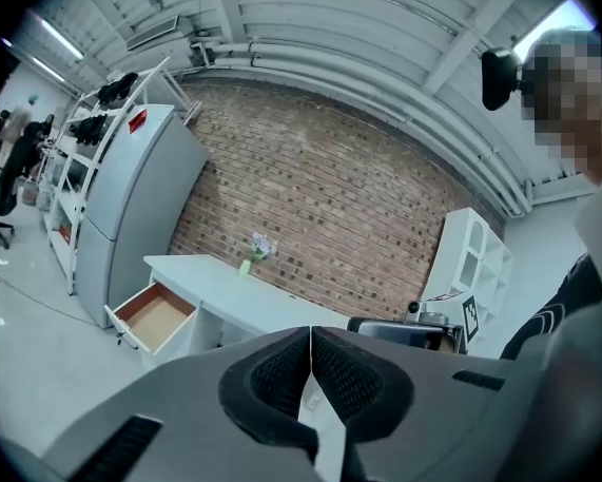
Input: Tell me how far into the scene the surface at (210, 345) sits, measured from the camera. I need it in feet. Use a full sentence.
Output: The range from the camera to the surface at (210, 345) is 3.0 feet.
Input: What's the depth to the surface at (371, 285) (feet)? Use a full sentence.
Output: Seen from the camera, the surface at (371, 285) lies at a depth of 4.0 feet.
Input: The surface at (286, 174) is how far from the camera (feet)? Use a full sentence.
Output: From the viewpoint of this photo, the surface at (286, 174) is 4.3 feet away.
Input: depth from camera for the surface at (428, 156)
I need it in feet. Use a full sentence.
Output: From the viewpoint of this photo, the surface at (428, 156) is 4.4 feet away.
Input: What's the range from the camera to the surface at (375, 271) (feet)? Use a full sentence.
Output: The distance from the camera to the surface at (375, 271) is 4.1 feet.
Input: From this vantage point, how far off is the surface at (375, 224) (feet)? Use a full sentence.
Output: The estimated depth of the surface at (375, 224) from the camera is 4.2 feet.
